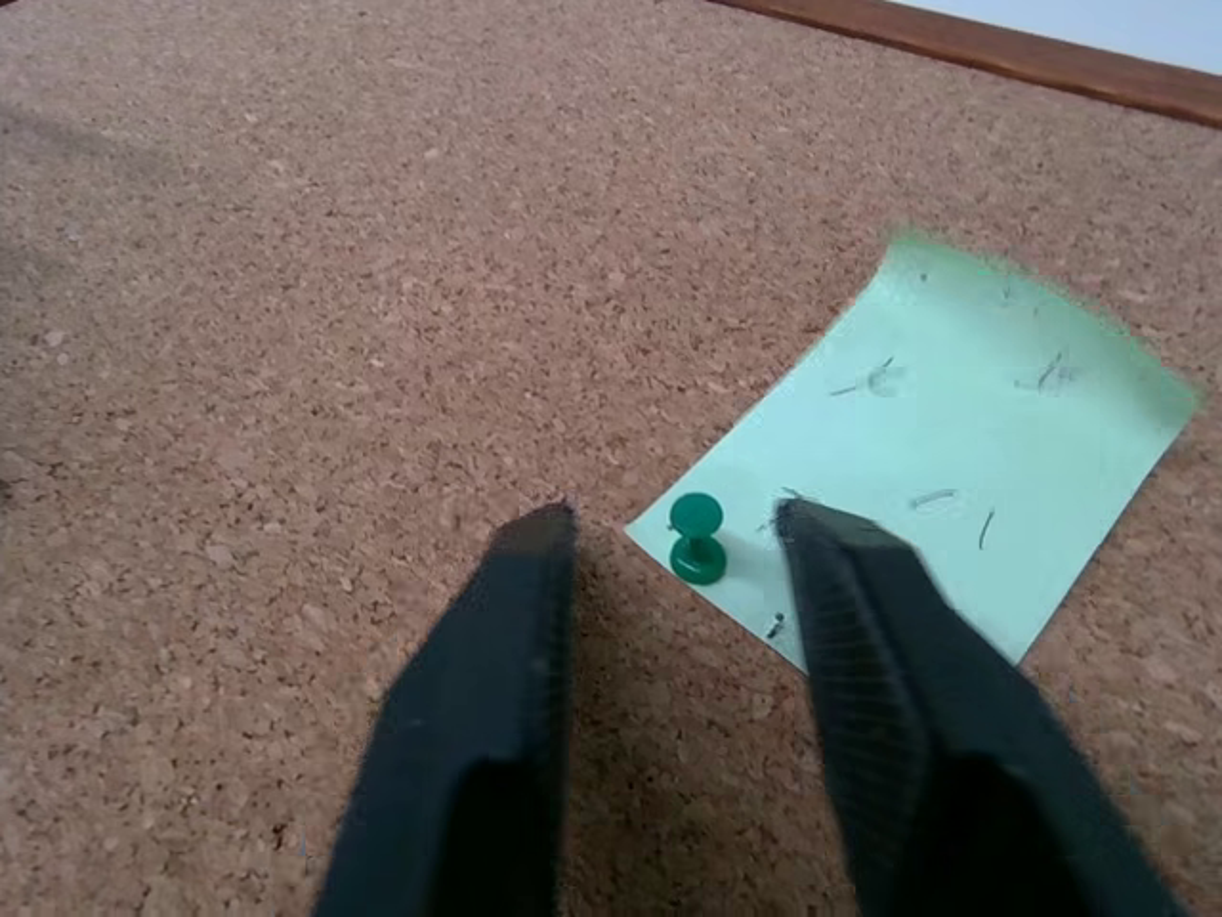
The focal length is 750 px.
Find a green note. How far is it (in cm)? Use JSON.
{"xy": [969, 411], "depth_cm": 11.6}
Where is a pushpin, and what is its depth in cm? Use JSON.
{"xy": [697, 554], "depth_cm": 10.2}
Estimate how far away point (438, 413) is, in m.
0.123
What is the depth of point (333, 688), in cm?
9.7
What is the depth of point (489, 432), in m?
0.120
